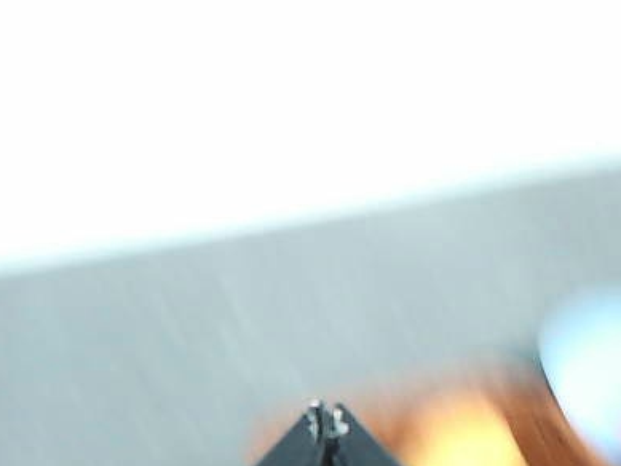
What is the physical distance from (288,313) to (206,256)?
5.34 inches

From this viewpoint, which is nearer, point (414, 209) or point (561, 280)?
point (561, 280)

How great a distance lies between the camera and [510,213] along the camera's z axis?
0.74 metres

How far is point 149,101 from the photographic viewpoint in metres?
0.72

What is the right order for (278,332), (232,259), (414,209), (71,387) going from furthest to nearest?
(414,209)
(232,259)
(278,332)
(71,387)

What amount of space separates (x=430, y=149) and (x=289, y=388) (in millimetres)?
361

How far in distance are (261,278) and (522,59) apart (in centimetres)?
36.5

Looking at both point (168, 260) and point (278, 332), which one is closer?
point (278, 332)

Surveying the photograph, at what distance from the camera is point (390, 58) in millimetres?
747

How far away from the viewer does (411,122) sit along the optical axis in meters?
0.77

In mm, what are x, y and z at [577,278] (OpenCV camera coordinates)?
(232, 40, 626)

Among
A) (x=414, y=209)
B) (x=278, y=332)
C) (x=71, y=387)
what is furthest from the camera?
(x=414, y=209)

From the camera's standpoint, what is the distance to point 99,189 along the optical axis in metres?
0.73

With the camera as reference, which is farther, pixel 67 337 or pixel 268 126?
pixel 268 126

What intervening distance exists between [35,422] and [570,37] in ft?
2.07

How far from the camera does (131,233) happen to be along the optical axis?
2.469 feet

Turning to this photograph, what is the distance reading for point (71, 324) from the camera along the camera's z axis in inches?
23.87

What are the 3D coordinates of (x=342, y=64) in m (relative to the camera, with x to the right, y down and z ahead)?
(0.032, -0.169, 0.741)

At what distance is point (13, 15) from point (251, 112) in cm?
22.8

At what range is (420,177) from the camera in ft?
2.62

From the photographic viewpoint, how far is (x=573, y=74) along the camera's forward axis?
0.79m

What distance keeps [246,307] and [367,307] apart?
0.10 metres

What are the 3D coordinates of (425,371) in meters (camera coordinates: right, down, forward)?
(0.086, 0.103, 0.532)
